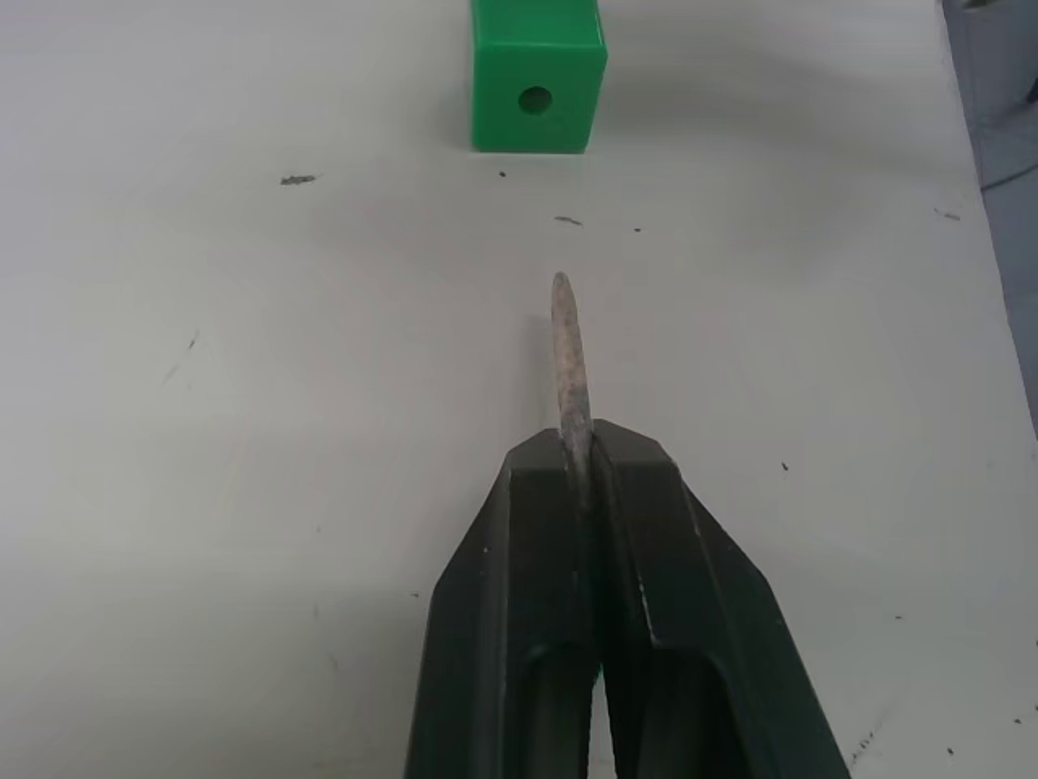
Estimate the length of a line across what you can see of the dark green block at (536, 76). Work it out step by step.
Real size ~ 2.8 cm
Opposite edges: (474, 76), (602, 76)
Size in the image = 602 - 474 = 128 px
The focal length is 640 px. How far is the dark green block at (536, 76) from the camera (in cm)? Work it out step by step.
Depth = focal length * real size / size in the image = 640 * 2.8 / 128 = 14.0 cm
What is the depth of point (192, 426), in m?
0.112
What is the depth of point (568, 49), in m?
0.132
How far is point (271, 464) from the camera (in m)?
0.110
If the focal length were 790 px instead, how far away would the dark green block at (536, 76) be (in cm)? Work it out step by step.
Depth = focal length * real size / size in the image = 790 * 2.8 / 128 = 17.3 cm
